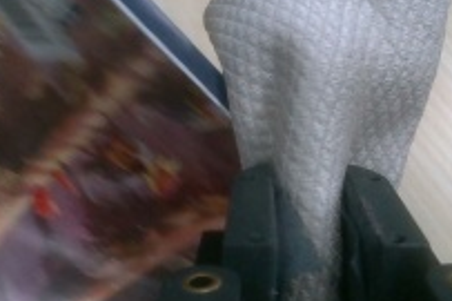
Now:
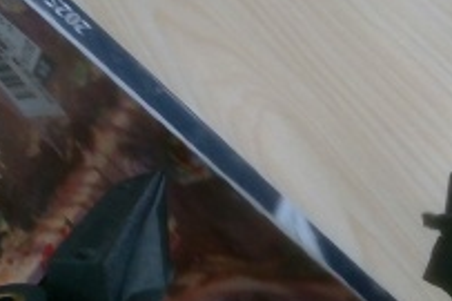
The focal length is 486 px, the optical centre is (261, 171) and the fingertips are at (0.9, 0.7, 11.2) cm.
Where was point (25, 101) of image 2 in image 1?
[37, 45]
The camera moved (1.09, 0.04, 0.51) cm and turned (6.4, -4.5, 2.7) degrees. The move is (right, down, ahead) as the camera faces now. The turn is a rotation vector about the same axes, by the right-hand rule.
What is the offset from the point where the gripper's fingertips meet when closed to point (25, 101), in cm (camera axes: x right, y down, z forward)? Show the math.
In image 1: (37, 45)
Lens distortion: small
With the camera's turn undone = (37, 45) rotated by (-6.4, 4.5, -2.7) degrees = (82, 114)
Parallax in x = 82 − 25 = 57 px
Pixels from centre = 82 − 261 = -179 px
Depth = (focal length × move right − pixels from centre × move ahead) / parallax = (486 × 1.09 − (-179) × 0.51) / 57 = (529.74 − (-91.29)) / 57 = 621.03 / 57 = 10.9 cm
Right of the camera = (x − centre x) × depth / focal length = (25 − 261) × 10.9 / 486 = -5.3 cm
Down from the camera = (y − centre y) × depth / focal length = (101 − 171) × 10.9 / 486 = -1.6 cm
From the fingertips = (right, down, depth) − fingertips = (-5.3, -1.6, 10.9) − (0.9, 0.7, 11.2) = (-6.2, -2.3, -0.3) cm
Is that point where the fingertips would close? no
